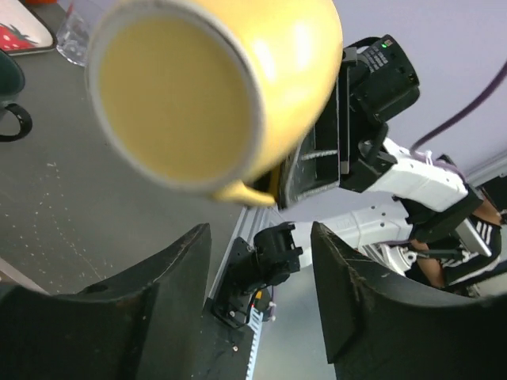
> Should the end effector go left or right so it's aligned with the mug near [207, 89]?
Left.
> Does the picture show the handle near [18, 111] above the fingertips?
Yes.
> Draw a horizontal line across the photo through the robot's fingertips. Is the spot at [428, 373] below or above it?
Below.
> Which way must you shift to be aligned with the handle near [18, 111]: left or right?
Left.
